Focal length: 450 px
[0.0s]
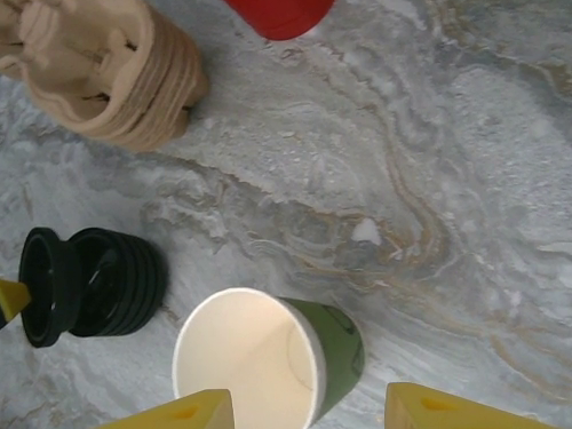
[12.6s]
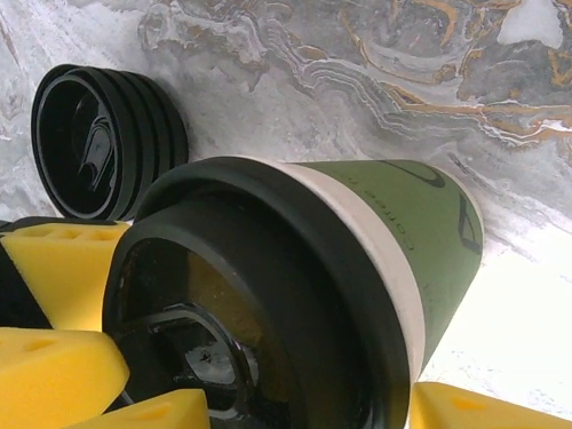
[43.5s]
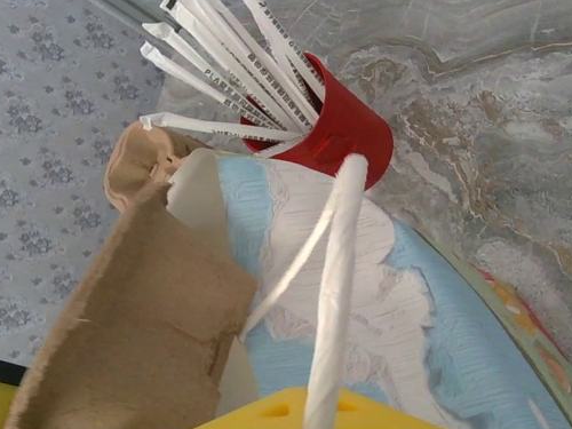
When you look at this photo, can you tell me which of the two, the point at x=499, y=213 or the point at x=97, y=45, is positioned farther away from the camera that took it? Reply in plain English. The point at x=97, y=45 sits farther back.
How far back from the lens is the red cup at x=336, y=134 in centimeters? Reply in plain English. 37 cm, roughly.
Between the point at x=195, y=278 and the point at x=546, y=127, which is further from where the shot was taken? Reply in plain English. It would be the point at x=546, y=127.
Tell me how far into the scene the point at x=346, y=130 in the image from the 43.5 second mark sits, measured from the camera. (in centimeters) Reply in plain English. Roughly 38 cm.
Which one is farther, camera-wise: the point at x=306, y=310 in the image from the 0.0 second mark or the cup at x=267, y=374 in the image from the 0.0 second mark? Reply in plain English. The more distant is the cup at x=267, y=374 in the image from the 0.0 second mark.
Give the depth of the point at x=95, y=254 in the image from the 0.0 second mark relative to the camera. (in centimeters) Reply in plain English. Looks like 39 cm.
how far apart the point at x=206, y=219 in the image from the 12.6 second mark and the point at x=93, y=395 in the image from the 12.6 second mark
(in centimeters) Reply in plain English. 5 cm
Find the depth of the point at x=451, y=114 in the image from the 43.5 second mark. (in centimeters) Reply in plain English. 41 cm.
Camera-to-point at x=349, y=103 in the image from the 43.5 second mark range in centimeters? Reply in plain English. Depth: 38 cm.
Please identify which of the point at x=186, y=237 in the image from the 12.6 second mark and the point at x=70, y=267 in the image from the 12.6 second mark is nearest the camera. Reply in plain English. the point at x=186, y=237 in the image from the 12.6 second mark
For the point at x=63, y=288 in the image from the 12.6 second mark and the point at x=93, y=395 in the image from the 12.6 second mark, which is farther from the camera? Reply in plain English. Farther: the point at x=63, y=288 in the image from the 12.6 second mark
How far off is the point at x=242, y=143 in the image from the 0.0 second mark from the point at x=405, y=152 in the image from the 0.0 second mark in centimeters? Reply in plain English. Roughly 14 cm.
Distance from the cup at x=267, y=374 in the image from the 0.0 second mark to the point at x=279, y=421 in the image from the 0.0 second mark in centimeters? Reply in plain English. About 5 cm apart.
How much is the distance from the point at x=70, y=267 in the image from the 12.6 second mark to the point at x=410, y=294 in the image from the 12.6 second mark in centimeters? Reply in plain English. Close to 12 cm.
